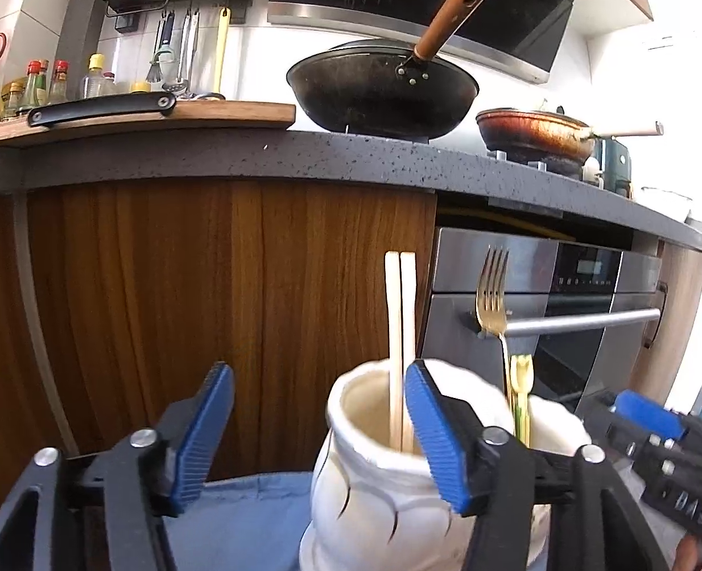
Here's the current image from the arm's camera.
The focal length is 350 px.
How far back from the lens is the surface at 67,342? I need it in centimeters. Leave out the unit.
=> 31.0
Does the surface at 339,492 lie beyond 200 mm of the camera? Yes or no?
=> no
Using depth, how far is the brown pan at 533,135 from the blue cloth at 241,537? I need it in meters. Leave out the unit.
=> 0.823
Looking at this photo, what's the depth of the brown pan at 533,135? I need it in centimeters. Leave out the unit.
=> 63.9
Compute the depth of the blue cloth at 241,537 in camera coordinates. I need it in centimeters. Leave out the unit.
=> 19.4
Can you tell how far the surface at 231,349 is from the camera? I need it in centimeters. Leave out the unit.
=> 36.3
